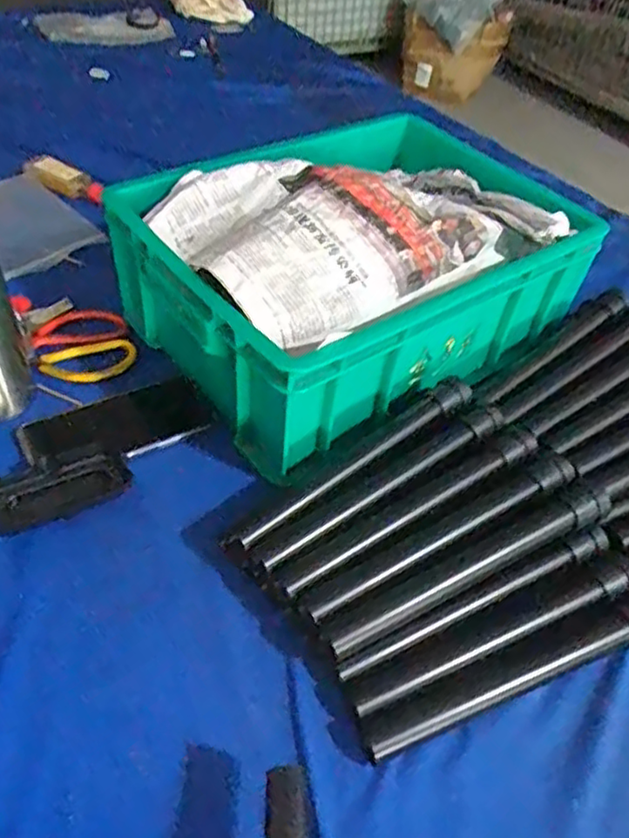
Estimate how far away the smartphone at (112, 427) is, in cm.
59.3
